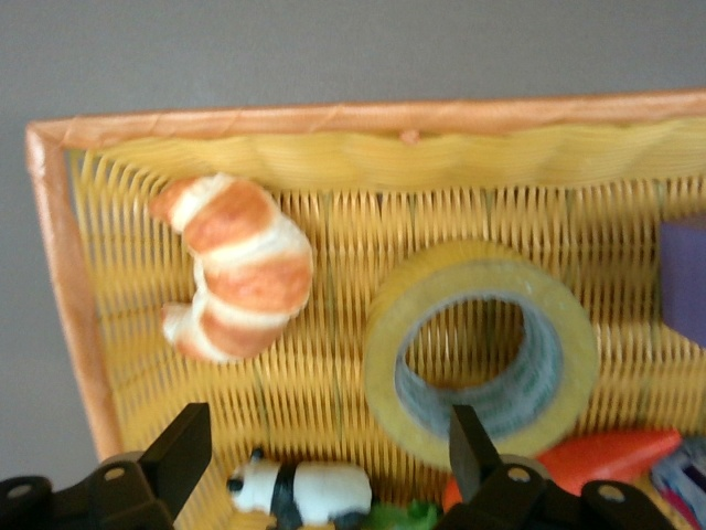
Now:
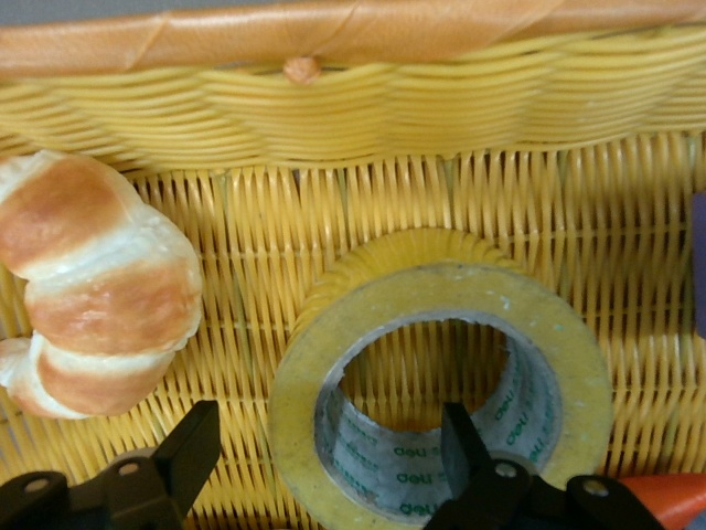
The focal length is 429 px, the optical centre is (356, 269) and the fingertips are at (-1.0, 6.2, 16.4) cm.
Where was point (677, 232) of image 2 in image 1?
[650, 250]
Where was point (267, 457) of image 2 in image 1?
[338, 406]
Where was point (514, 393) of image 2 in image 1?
[528, 358]
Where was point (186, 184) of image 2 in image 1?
[300, 199]
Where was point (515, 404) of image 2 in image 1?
[529, 365]
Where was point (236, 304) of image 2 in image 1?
[328, 287]
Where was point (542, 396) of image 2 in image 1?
[549, 355]
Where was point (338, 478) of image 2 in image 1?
[406, 408]
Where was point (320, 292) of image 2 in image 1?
[393, 280]
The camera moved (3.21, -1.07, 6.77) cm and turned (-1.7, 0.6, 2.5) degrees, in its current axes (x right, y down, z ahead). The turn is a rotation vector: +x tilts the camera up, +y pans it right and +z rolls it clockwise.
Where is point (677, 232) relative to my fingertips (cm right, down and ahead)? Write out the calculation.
In image 1: (650, 250)
Lens distortion: small
Corrected for the turn = (650, 250) rotated by (1.7, -0.6, -2.5) degrees = (643, 225)
Shift in x = 643 - 677 = -34 px
Pixels from centre = 643 - 356 = 287 px
Depth = (focal length * move right - pixels from centre * move ahead) / shift = (429 * 3.21 - 287 * 6.77) / (-34) = (1377.09 - 1942.99) / (-34) = -565.9 / (-34) = 16.6 cm
Right of the camera ≈ 12.6 cm
Down from the camera ≈ -1.5 cm
From the fingertips = (right, down, depth) - fingertips = (12.6, -1.5, 16.6) - (-1.0, 6.2, 16.4) = (13.6, -7.7, 0.2) cm
Between the fingers? no
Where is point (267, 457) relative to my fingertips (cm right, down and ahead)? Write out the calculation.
In image 1: (338, 406)
Lens distortion: small
Corrected for the turn = (338, 406) rotated by (1.7, -0.6, -2.5) degrees = (339, 393)
Shift in x = 339 - 267 = 72 px
Pixels from centre = 339 - 356 = -17 px
Depth = (focal length * move right - pixels from centre * move ahead) / shift = (429 * 3.21 - (-17) * 6.77) / 72 = (1377.09 - (-115.09)) / 72 = 1492.18 / 72 = 20.7 cm
Right of the camera = (x - centre x) * depth / focal length = (267 - 356) * 20.7 / 429 = -4.3 cm
Down from the camera = (y - centre y) * depth / focal length = (457 - 269) * 20.7 / 429 = 9.1 cm
From the fingertips = (right, down, depth) - fingertips = (-4.3, 9.1, 20.7) - (-1.0, 6.2, 16.4) = (-3.3, 2.9, 4.3) cm
Between the fingers? no
